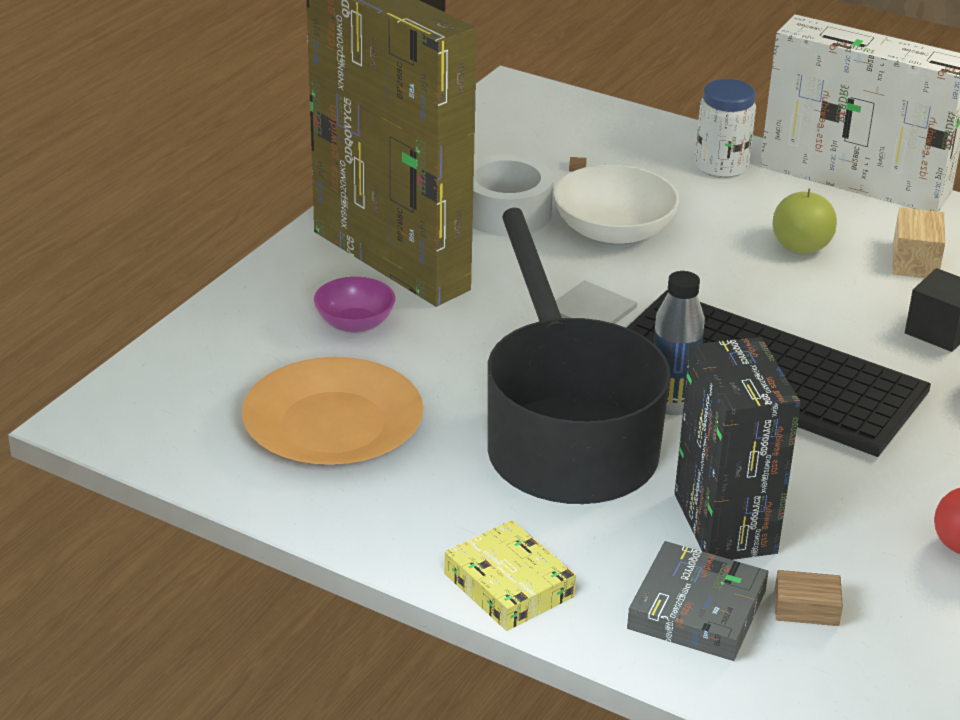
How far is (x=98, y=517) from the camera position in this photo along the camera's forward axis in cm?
304.5

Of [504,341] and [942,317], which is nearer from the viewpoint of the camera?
[504,341]

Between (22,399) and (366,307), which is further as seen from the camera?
(22,399)

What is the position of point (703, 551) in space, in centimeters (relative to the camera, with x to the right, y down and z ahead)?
(19.9, 17.0, 164.7)

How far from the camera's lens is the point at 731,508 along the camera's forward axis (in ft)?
5.275

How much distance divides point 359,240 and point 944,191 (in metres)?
0.687

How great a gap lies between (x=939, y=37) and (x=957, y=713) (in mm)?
3423

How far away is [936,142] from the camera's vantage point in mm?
2107

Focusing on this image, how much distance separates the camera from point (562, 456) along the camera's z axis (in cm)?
167.2

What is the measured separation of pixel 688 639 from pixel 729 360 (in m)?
0.243

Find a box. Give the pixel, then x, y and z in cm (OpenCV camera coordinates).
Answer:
(698, 600), at (18.4, 20.3, 156.2)

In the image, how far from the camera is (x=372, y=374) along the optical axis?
184.0 cm

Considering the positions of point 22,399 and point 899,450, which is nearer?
point 899,450

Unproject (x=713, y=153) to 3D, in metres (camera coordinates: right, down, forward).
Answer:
(0.277, -0.245, 2.193)

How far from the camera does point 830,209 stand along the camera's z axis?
2047mm

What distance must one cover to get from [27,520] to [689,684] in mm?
1772

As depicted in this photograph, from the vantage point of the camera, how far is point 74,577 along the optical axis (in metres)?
2.923

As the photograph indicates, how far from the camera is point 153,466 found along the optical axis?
1736 millimetres
